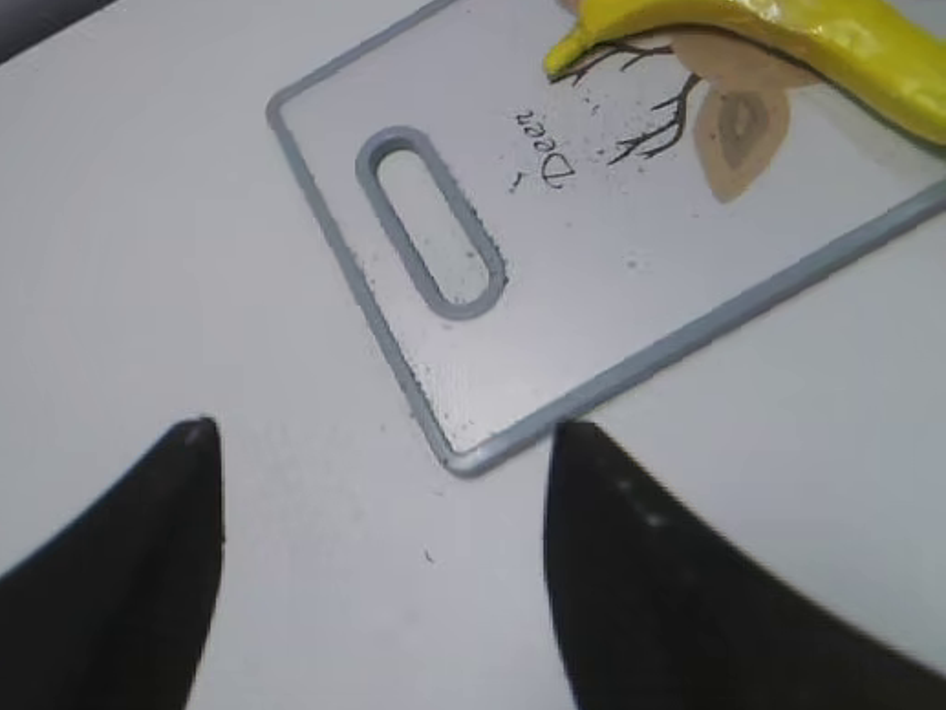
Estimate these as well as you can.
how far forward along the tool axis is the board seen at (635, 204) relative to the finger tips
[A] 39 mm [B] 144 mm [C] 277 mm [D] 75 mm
C
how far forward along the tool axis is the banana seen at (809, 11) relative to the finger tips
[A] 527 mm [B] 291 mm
B
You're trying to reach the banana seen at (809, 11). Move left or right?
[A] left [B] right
B
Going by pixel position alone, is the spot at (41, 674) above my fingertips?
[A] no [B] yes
A
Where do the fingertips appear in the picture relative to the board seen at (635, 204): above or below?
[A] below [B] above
A
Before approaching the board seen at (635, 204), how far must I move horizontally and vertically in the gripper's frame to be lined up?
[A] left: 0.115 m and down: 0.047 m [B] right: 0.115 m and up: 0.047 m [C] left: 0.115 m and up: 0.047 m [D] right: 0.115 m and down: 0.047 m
D
